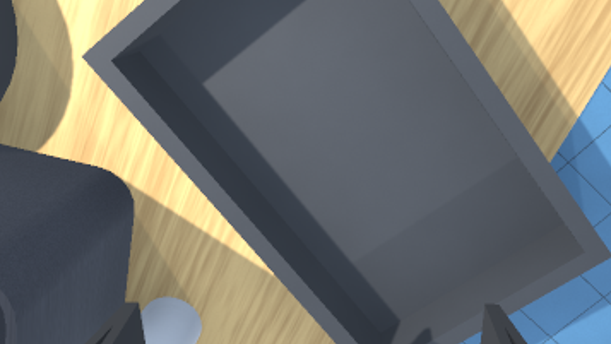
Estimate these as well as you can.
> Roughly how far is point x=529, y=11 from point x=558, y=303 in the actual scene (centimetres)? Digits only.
12.3
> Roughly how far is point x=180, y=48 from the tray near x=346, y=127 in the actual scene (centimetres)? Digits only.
6.8
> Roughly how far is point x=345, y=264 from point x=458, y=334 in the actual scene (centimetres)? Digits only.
5.3
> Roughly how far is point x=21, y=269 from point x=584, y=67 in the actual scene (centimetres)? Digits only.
19.7
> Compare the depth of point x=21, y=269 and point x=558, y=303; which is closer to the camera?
point x=21, y=269
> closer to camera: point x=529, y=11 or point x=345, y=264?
point x=529, y=11
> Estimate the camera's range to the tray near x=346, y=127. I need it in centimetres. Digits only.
20.6
